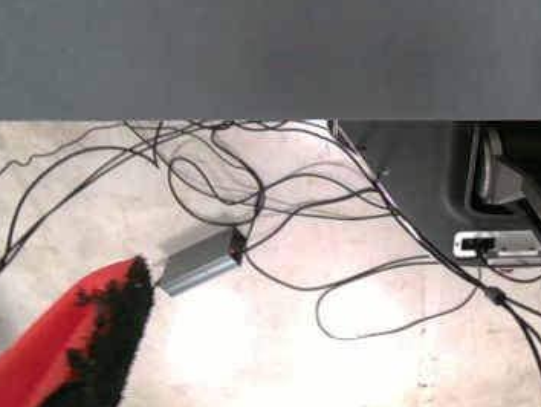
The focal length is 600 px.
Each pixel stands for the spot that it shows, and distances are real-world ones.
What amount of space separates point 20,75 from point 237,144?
996 millimetres

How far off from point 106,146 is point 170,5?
106.8cm

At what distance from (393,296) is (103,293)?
4.769 feet

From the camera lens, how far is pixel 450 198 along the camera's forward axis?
926 mm

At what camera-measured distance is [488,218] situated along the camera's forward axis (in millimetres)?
941

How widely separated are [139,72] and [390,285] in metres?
1.30

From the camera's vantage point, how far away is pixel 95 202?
135.1 cm

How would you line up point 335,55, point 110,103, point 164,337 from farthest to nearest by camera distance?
1. point 164,337
2. point 110,103
3. point 335,55

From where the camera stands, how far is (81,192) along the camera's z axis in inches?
52.52

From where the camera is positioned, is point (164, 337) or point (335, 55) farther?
point (164, 337)

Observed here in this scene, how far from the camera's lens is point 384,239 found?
136.8 cm

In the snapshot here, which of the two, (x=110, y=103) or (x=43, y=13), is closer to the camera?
(x=43, y=13)

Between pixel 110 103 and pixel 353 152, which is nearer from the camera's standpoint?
pixel 110 103

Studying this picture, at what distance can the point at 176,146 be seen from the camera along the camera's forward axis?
1.24 metres

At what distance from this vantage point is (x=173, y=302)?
1.57 meters

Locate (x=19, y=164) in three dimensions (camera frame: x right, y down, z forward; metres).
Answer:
(-0.508, -0.083, 1.287)

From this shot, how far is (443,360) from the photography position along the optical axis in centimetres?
163.0

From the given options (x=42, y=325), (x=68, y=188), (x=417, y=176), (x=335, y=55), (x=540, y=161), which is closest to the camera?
(x=42, y=325)

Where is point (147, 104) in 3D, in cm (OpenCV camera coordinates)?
(-4.8, -4.0, 24.3)

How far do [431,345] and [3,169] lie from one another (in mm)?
1118

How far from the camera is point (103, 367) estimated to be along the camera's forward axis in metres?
0.08

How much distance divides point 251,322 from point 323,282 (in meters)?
0.24

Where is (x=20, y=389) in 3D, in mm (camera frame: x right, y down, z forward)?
(-27, 20, 72)
